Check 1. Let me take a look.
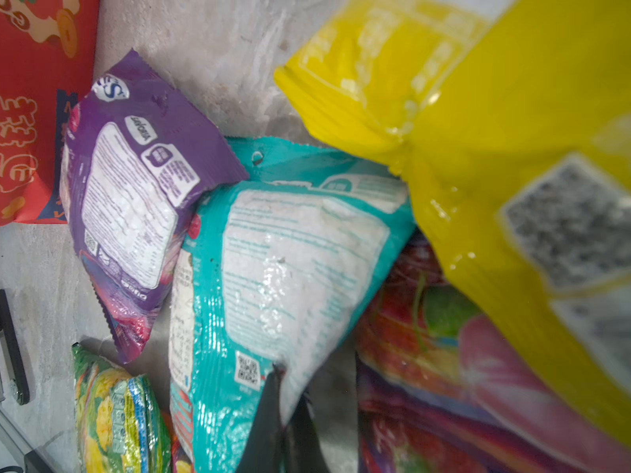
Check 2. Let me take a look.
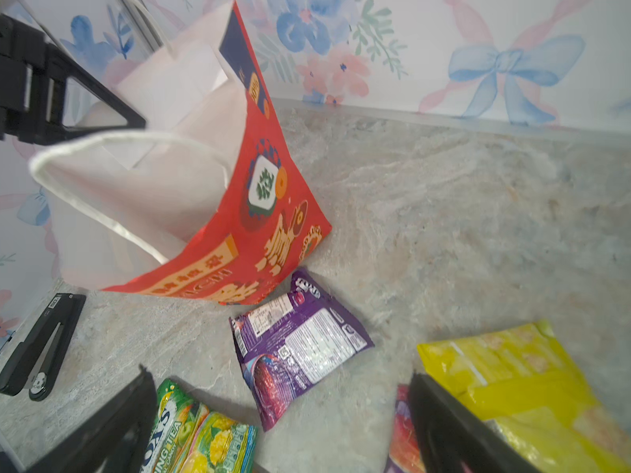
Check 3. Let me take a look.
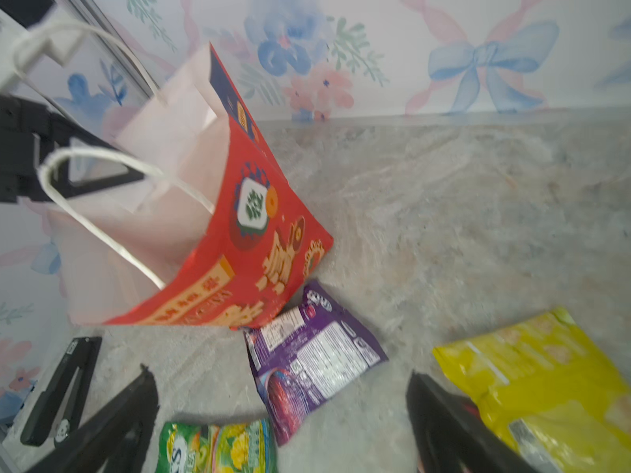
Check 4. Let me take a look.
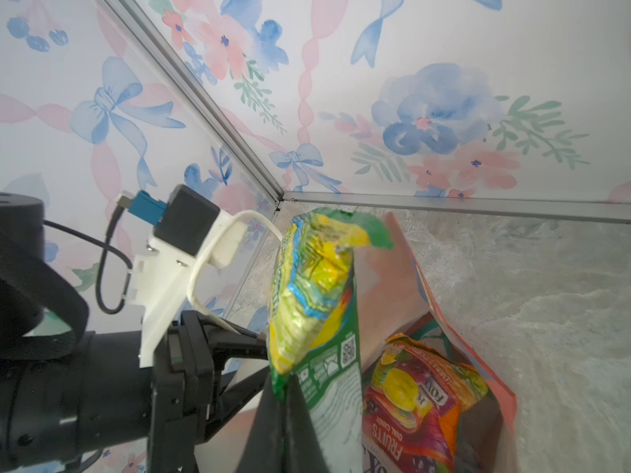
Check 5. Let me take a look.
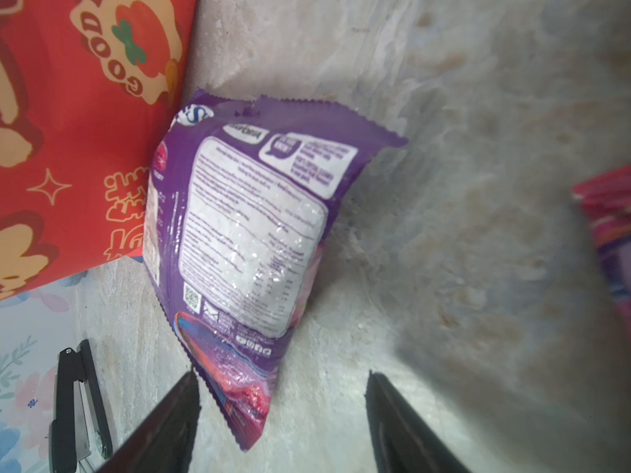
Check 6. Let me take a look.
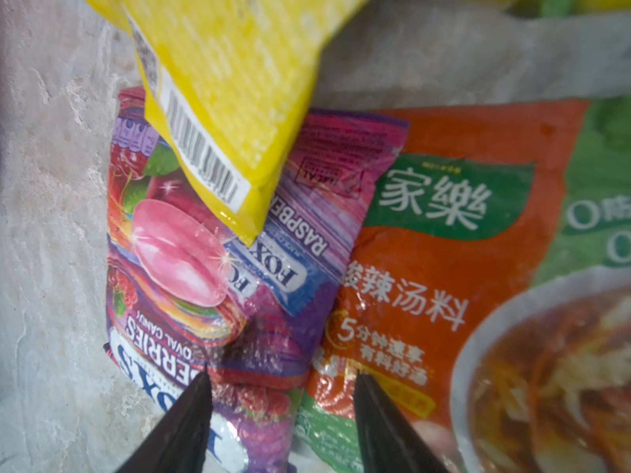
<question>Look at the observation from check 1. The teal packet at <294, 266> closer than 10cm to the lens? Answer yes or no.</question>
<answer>yes</answer>
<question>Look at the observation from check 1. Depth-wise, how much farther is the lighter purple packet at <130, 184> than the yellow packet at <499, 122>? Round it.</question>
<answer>~6cm</answer>
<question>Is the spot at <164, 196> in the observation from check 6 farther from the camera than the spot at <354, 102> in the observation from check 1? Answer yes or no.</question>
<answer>yes</answer>
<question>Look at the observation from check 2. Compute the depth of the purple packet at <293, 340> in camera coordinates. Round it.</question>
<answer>~31cm</answer>
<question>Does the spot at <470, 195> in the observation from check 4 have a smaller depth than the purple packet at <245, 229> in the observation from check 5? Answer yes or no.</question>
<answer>no</answer>
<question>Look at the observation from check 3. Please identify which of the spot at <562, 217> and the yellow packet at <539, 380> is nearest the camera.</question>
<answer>the yellow packet at <539, 380></answer>
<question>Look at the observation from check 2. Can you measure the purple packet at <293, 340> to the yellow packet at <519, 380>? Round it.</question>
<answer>~22cm</answer>
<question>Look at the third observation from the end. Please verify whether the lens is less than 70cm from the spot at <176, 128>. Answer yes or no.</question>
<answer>yes</answer>
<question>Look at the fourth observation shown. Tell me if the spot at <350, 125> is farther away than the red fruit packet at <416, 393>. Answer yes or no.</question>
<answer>yes</answer>
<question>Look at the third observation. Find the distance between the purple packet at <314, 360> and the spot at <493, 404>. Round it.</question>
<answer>~17cm</answer>
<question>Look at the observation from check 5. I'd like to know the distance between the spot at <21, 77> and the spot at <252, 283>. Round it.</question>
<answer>~12cm</answer>
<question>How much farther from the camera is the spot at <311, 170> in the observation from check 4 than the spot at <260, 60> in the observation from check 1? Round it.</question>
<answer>47cm</answer>
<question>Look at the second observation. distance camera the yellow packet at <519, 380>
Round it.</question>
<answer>~27cm</answer>
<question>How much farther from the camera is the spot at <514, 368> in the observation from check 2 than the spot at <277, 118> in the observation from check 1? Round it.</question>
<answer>15cm</answer>
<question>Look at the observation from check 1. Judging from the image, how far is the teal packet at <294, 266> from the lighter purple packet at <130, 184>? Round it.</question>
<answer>~9cm</answer>
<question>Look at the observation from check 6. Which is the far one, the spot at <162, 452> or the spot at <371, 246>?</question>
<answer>the spot at <371, 246></answer>
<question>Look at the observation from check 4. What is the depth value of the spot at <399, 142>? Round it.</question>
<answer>~45cm</answer>
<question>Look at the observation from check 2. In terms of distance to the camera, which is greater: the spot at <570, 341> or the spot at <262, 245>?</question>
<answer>the spot at <570, 341></answer>
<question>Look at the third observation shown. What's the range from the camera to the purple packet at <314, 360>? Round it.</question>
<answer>~31cm</answer>
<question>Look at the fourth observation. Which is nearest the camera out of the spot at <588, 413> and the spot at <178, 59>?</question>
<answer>the spot at <588, 413></answer>
